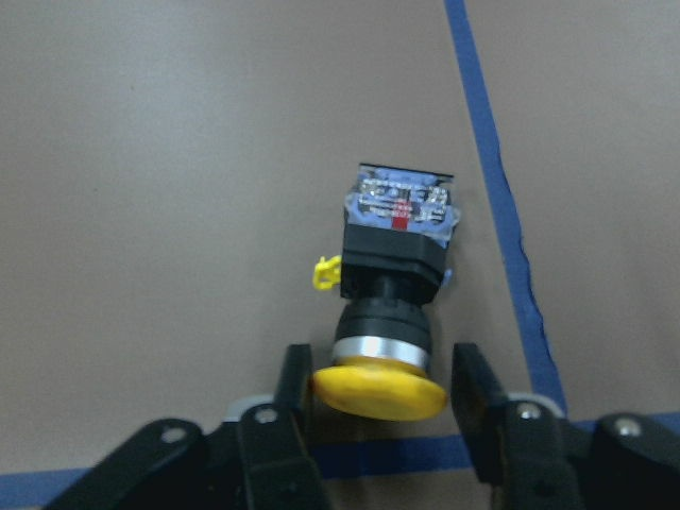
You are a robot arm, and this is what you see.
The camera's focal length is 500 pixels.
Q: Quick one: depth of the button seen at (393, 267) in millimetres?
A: 150
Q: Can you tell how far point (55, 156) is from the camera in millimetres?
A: 202
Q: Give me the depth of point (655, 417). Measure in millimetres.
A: 158
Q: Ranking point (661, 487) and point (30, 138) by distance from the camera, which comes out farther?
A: point (30, 138)
